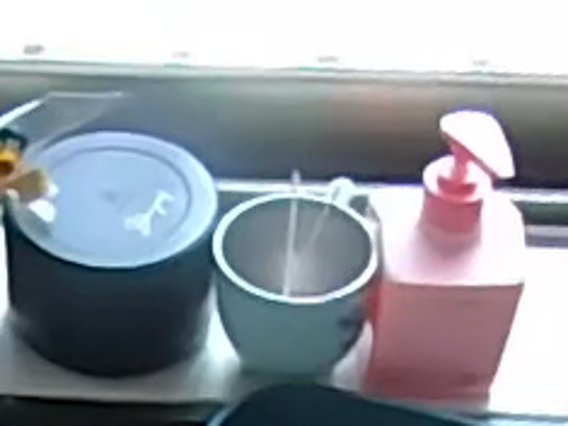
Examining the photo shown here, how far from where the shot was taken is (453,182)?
0.663 metres

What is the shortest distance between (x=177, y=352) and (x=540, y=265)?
46.6 centimetres

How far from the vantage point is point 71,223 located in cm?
67.3

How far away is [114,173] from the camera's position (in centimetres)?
71.1

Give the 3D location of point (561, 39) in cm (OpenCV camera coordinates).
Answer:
(18.2, -11.5, 95.6)

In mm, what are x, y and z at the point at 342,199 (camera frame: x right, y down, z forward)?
(28, -7, 708)

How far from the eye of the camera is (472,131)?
2.105 feet

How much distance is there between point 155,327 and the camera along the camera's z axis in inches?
27.66

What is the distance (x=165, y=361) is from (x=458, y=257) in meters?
0.158

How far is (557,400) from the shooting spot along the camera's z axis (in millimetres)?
1082

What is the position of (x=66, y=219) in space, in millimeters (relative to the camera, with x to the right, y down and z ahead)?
(-107, 3, 674)

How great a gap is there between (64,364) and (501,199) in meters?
0.236

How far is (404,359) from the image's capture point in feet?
2.320

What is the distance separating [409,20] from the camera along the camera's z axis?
0.952 meters

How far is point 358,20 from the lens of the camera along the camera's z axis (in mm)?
952

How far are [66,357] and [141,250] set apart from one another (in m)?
0.082

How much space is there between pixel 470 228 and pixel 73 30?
1.257 ft
